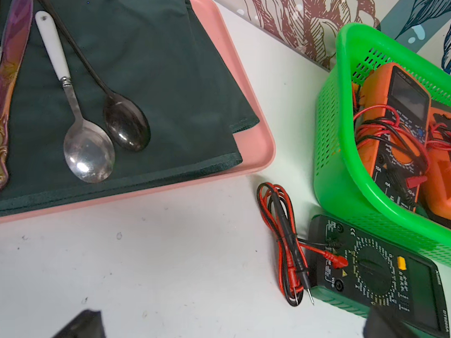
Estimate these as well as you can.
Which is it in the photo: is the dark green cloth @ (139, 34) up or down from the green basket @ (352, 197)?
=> up
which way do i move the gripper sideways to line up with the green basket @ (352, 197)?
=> right
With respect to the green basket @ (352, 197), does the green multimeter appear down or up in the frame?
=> down
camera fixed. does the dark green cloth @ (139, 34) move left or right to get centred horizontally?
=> right
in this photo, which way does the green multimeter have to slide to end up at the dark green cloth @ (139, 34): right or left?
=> left
